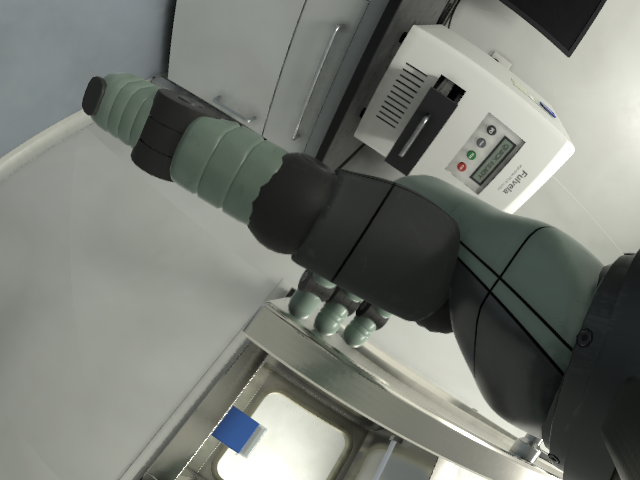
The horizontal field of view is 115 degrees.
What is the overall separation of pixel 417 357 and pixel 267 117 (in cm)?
79.6

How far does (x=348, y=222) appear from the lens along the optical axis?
0.08 m

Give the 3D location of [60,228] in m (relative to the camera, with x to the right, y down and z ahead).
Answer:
(-0.658, -0.029, 0.619)

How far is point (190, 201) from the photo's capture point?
2.653 ft

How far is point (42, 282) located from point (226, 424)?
1.751ft

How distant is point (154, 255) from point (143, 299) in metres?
0.12

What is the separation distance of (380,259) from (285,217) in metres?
0.03

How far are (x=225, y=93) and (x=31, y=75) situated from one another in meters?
0.62

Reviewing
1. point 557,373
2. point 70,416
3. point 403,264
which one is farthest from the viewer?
point 70,416

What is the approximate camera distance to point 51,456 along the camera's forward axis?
35.2 centimetres

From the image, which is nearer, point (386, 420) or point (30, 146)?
point (386, 420)

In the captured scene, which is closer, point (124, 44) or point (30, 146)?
point (30, 146)

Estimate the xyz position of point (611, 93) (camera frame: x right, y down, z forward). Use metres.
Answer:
(1.157, -0.582, 0.786)

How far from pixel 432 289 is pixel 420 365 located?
2.573 feet

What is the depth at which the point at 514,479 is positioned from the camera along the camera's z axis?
0.549ft

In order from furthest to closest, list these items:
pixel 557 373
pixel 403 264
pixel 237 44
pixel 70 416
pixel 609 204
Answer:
pixel 609 204 → pixel 237 44 → pixel 70 416 → pixel 403 264 → pixel 557 373

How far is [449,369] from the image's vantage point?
0.78 metres

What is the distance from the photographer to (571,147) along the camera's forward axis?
0.56 m

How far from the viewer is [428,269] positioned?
0.260 feet

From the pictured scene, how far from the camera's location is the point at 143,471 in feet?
1.37

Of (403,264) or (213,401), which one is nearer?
(403,264)

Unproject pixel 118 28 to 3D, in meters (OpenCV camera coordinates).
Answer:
(-0.642, -0.674, 0.711)

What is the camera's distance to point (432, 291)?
81mm
